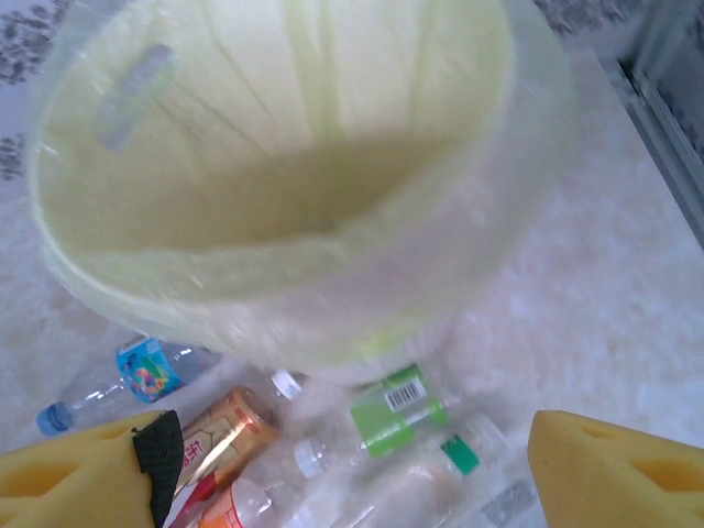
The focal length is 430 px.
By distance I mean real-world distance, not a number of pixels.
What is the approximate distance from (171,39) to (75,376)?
0.410 m

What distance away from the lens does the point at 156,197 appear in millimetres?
330

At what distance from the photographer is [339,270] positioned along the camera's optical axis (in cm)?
16.9

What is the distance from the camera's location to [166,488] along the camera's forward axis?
0.088 m

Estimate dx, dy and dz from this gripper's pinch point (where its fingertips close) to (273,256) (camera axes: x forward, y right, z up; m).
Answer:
(0.077, -0.032, 0.040)

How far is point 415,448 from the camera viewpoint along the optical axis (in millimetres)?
392

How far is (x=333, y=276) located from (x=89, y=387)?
0.401 meters

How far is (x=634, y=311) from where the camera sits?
41.7cm

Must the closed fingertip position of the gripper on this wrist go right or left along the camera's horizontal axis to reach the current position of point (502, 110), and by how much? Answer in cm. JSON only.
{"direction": "right", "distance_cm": 6.6}

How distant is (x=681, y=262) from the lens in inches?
16.83

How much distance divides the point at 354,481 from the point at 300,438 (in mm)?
67

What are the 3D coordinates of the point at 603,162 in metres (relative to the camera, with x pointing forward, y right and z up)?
(0.492, 0.288, 0.122)

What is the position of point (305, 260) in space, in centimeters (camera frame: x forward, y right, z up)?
(16.8, -1.8, 0.3)

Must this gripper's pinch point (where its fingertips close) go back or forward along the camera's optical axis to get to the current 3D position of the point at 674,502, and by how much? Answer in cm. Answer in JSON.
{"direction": "back", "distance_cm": 3.5}

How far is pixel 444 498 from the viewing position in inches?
15.13

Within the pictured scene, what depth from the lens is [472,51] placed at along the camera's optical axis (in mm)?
244

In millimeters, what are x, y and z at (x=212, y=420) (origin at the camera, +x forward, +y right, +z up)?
(393, -127, -139)

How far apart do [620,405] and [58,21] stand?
2.221 feet

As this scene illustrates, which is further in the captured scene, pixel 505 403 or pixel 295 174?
pixel 295 174

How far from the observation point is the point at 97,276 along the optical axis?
0.189 metres

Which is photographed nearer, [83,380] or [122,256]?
[122,256]

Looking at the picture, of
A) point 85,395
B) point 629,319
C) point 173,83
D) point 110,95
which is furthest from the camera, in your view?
point 85,395

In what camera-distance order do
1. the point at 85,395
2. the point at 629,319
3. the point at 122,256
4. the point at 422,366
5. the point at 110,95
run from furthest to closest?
the point at 85,395, the point at 629,319, the point at 422,366, the point at 110,95, the point at 122,256

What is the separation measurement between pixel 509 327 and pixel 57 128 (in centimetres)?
40.7

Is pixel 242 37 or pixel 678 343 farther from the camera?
pixel 678 343

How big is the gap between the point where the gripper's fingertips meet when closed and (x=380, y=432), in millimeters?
293

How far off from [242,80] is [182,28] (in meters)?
0.064
